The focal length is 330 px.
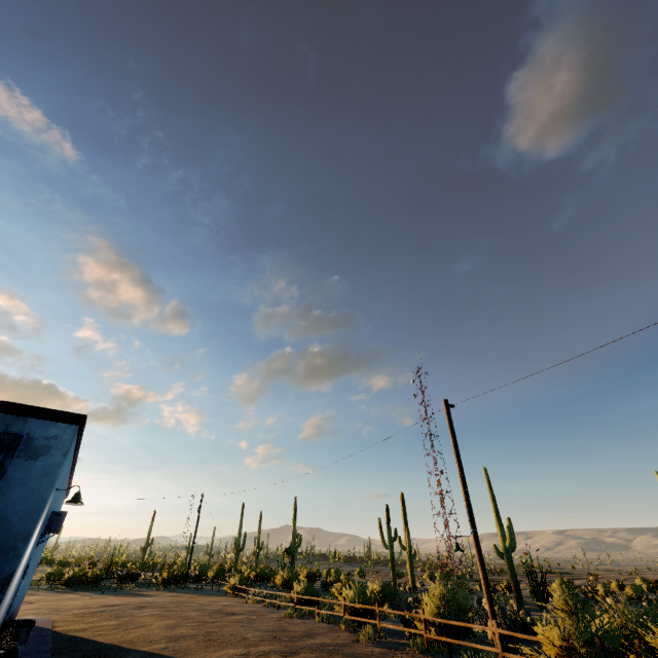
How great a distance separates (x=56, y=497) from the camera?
9750mm

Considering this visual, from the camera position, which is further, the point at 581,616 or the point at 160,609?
the point at 160,609

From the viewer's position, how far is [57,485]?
27.8 ft

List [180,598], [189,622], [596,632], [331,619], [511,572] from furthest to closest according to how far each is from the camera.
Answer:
[511,572] → [180,598] → [331,619] → [189,622] → [596,632]

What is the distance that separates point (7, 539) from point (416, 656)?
11090 millimetres

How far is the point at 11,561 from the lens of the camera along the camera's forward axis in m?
6.41

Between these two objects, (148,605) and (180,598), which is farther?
(180,598)

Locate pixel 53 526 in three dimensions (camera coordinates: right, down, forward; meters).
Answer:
(-8.05, 5.79, 9.62)

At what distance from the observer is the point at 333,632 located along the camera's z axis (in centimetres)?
1329

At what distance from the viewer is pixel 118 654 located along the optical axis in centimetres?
930

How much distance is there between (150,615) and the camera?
15.9 m

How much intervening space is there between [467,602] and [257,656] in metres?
10.1

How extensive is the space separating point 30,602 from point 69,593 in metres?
7.54

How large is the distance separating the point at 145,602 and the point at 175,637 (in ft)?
44.6

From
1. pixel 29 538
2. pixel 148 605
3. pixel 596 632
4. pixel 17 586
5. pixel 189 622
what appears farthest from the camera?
pixel 148 605

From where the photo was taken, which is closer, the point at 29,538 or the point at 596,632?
the point at 29,538

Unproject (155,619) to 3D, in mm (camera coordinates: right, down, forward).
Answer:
(-7787, 13056, 14789)

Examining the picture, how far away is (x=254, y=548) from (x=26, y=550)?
57.0 metres

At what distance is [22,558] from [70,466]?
4.61 metres

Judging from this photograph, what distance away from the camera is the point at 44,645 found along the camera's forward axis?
1015 cm

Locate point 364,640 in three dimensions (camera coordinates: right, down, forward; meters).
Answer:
(1.22, 10.67, 11.29)

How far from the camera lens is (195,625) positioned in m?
13.3

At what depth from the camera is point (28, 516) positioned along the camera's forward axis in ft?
22.4
